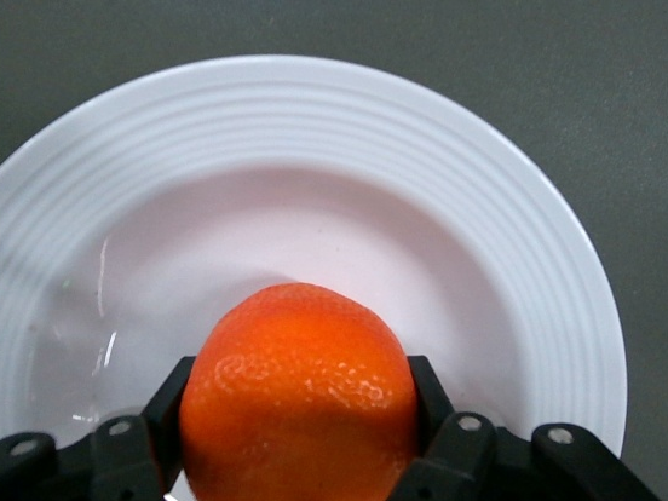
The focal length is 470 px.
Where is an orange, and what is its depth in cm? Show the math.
Location: (297, 387)
Edges: (184, 393), (415, 393)
Size in the image = 415 - 184 = 231 px
Real size ≈ 6.1 cm
Distance from the camera = focal length · real size / size in the image = 470 · 6.1 / 231 = 12.4 cm
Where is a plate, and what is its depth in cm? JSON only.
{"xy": [309, 128], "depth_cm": 13.8}
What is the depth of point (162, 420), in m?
0.120
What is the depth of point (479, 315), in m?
0.159
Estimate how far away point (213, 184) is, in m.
0.145
